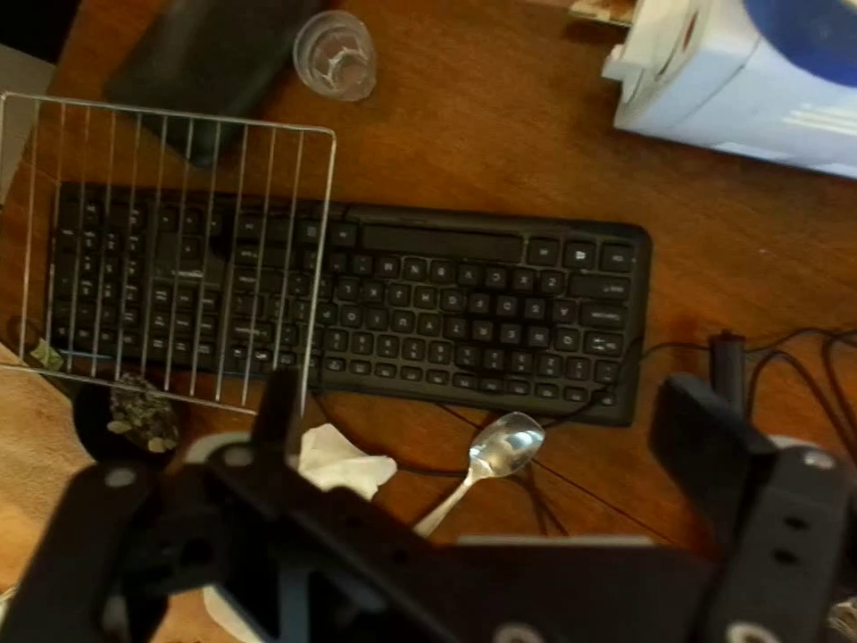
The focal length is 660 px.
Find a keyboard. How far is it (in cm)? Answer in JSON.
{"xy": [478, 306], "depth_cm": 45.2}
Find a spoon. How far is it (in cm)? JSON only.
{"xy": [507, 443], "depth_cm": 44.8}
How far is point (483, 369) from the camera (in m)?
0.457
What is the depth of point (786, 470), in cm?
11.3
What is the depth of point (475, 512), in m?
0.487
